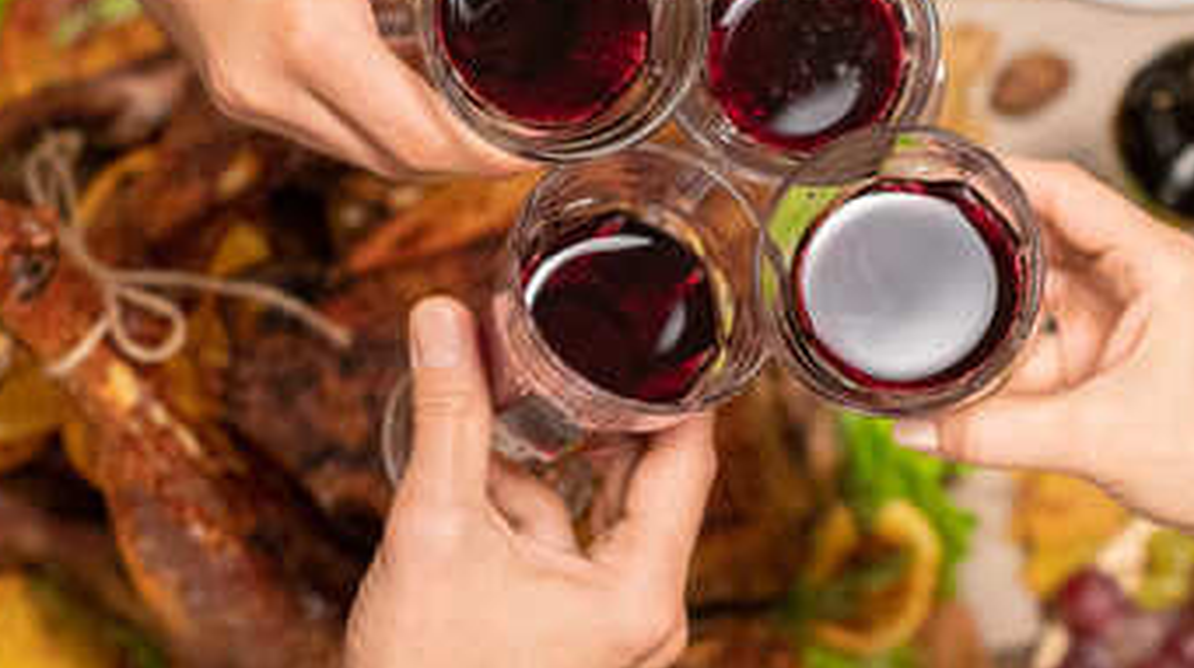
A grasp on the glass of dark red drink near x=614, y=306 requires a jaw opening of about 8.1cm.
